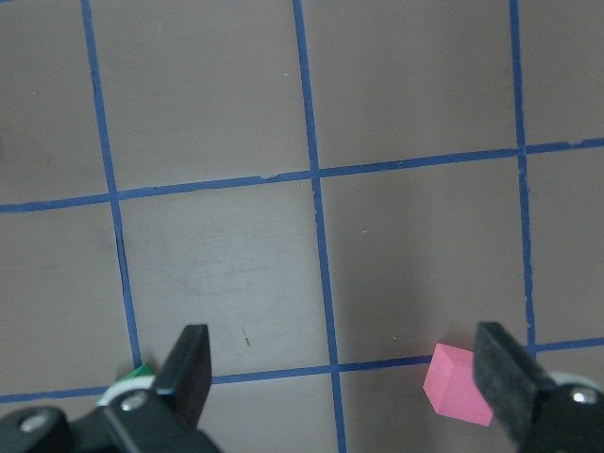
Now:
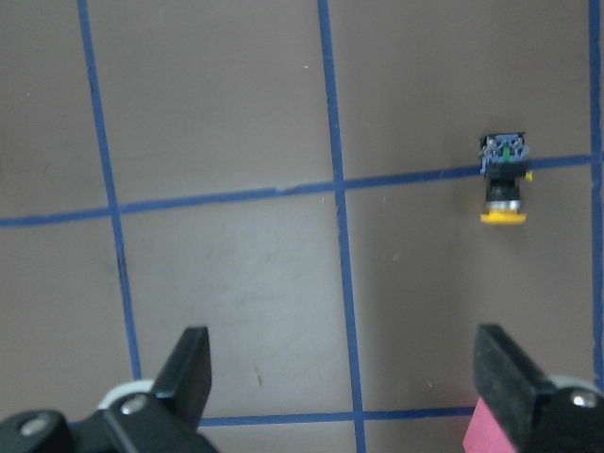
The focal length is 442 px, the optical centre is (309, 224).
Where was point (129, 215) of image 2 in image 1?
[128, 201]
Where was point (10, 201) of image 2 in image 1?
[14, 188]
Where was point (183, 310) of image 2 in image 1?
[178, 284]
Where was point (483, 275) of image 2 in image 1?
[434, 247]
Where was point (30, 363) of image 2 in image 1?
[31, 339]
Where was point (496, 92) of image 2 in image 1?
[443, 97]
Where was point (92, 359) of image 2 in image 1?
[91, 332]
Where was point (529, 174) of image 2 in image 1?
[470, 164]
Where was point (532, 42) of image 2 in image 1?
[470, 57]
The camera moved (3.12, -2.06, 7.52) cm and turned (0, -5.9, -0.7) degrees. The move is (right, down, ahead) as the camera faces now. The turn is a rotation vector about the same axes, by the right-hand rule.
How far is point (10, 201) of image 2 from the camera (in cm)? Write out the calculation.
Match in image 1: (14, 188)
Lens distortion: small
With the camera's turn undone = (14, 188) rotated by (0, 5.9, 0.7) degrees = (76, 187)
Parallax in x = 76 - 10 = 66 px
Pixels from centre = 76 - 309 = -233 px
Depth = (focal length * move right - pixels from centre * move ahead) / parallax = (442 * 3.12 - (-233) * 7.52) / 66 = (1379.04 - (-1752.16)) / 66 = 3131.2 / 66 = 47.4 cm
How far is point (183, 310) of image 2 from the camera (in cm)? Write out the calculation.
Match in image 1: (178, 284)
Lens distortion: small
With the camera's turn undone = (178, 284) rotated by (0, 5.9, 0.7) degrees = (226, 281)
Parallax in x = 226 - 183 = 43 px
Pixels from centre = 226 - 309 = -83 px
Depth = (focal length * move right - pixels from centre * move ahead) / parallax = (442 * 3.12 - (-83) * 7.52) / 43 = (1379.04 - (-624.16)) / 43 = 2003.2 / 43 = 46.6 cm
